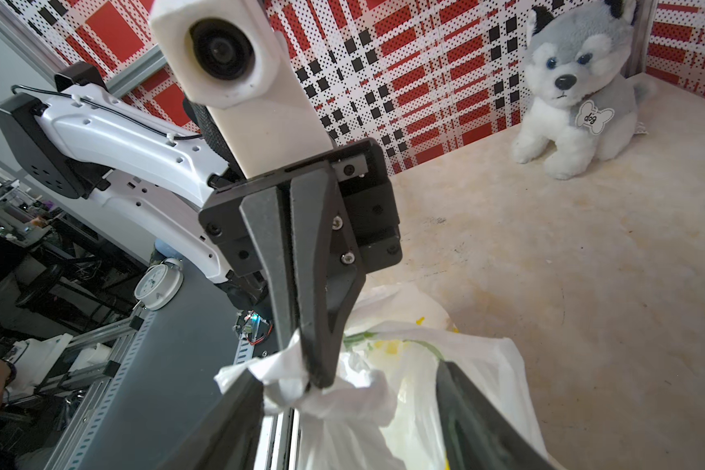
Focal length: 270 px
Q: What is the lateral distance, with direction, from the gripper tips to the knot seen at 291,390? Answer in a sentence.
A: Compared with the fingertips, the knot seen at 291,390 sits off to the side by 0.018 meters left.
